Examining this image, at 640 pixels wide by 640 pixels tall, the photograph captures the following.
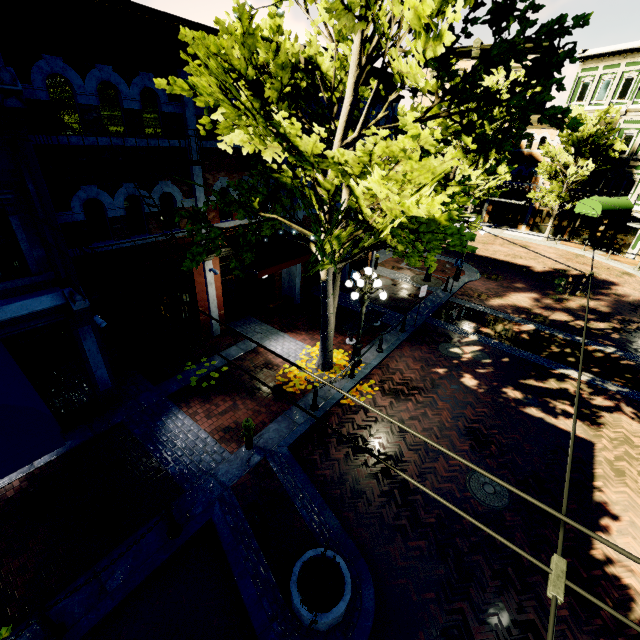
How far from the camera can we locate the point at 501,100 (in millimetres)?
5336

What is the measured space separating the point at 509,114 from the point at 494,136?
37.6 ft

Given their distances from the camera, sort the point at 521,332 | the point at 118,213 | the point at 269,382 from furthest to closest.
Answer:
the point at 521,332, the point at 269,382, the point at 118,213

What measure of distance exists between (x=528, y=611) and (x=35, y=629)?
838 cm

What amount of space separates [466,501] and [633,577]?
10.3 ft

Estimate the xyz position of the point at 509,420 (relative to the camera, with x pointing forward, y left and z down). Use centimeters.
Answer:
(986, -584, 310)

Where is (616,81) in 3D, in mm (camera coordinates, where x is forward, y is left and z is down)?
(25172, -23323, -18761)

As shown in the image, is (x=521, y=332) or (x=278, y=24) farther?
(x=521, y=332)

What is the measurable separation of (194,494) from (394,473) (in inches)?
188

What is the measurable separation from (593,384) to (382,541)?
1022cm

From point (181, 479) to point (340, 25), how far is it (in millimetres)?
9424

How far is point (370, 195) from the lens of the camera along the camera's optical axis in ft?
21.3

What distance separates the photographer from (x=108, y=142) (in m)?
7.85

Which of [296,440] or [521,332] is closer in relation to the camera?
[296,440]

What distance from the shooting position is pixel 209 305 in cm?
1199

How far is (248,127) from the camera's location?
6676mm

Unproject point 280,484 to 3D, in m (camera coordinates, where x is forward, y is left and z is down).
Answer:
(7.50, 0.93, 3.86)

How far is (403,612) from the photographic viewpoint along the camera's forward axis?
18.7ft

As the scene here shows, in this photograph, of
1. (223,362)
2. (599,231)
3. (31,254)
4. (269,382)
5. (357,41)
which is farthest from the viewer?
(599,231)

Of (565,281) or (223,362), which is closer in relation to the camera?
(223,362)

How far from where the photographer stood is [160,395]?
970 centimetres

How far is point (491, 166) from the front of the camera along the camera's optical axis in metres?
15.8

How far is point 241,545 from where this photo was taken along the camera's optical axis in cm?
634
